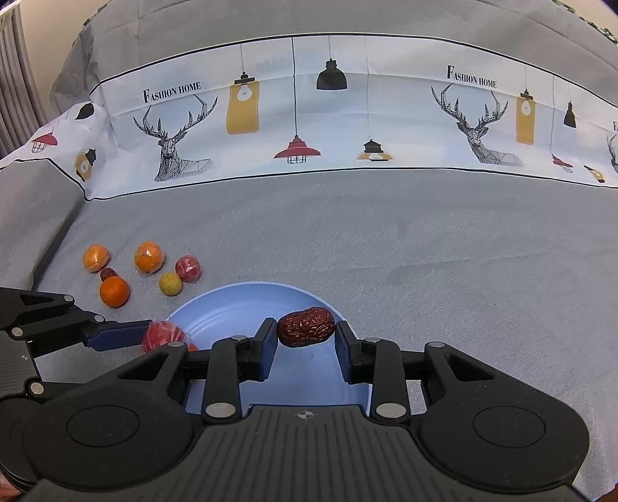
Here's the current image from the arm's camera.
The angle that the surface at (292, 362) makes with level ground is 2 degrees.
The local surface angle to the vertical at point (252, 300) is 47 degrees.
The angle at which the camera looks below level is 46 degrees.
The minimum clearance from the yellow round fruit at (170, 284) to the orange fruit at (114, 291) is 2 in.
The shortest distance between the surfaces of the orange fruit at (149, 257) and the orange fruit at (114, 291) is 1 in.
